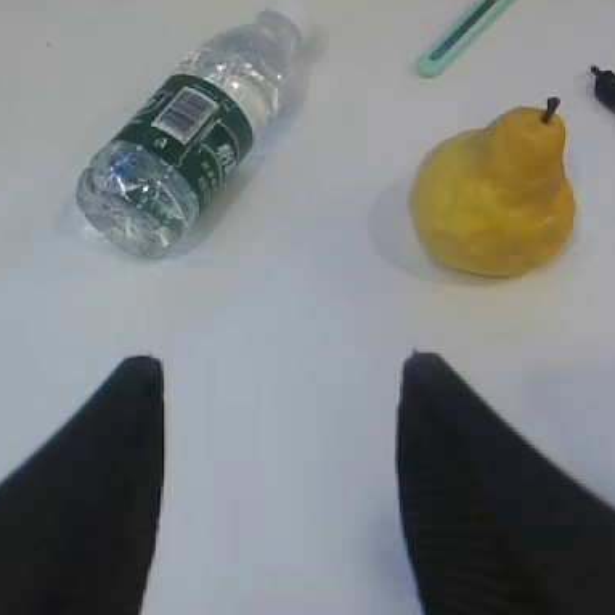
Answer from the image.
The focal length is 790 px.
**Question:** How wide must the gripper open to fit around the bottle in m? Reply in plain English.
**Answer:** It's about 0.056 metres across.

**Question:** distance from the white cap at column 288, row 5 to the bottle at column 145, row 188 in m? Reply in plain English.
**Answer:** Roughly 0.156 metres in a straight line.

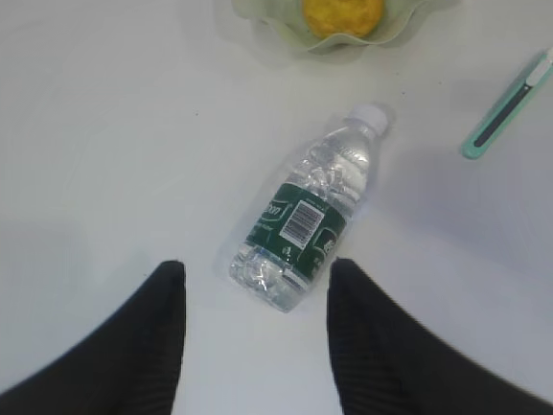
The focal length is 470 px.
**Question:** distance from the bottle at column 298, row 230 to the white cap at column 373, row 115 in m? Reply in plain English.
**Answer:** Roughly 0.117 metres in a straight line.

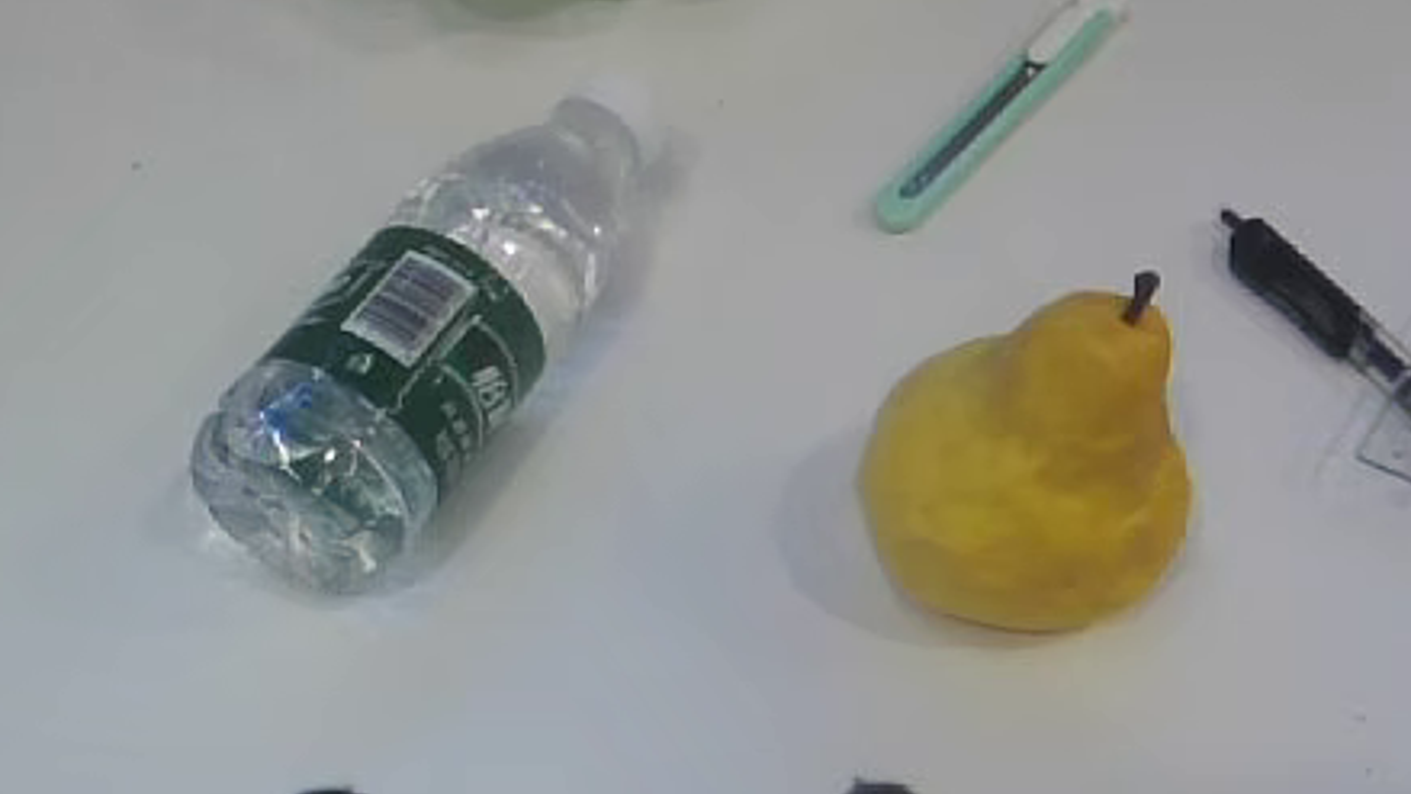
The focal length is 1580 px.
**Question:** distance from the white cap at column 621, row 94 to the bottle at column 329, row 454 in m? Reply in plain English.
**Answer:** Roughly 0.155 metres in a straight line.

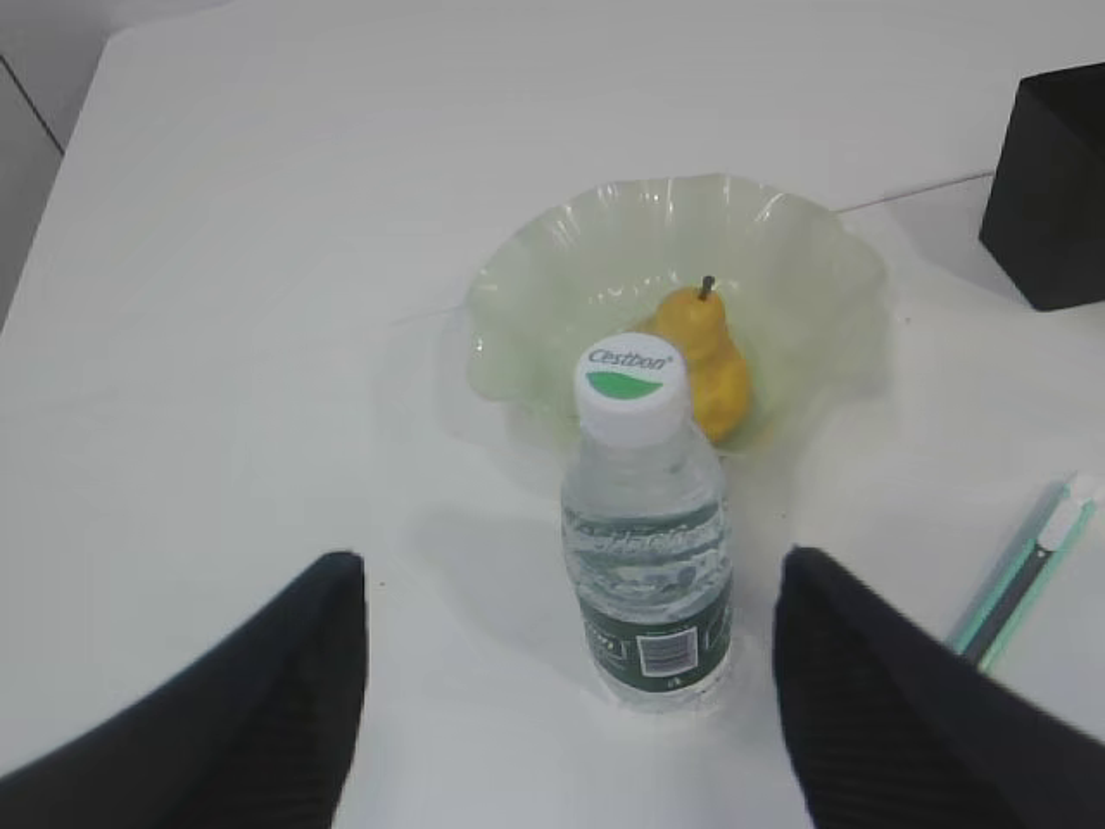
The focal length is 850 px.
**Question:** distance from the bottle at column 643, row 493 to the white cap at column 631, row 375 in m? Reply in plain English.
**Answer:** Roughly 0.039 metres in a straight line.

